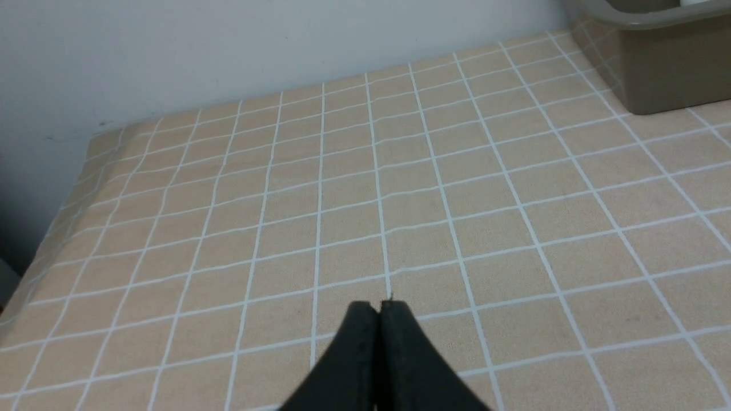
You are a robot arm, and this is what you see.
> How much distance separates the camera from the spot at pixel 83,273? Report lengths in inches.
15.9 inches
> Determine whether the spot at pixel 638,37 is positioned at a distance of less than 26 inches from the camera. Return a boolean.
true
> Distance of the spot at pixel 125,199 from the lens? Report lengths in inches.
18.6 inches
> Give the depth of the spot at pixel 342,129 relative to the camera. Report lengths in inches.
19.0 inches
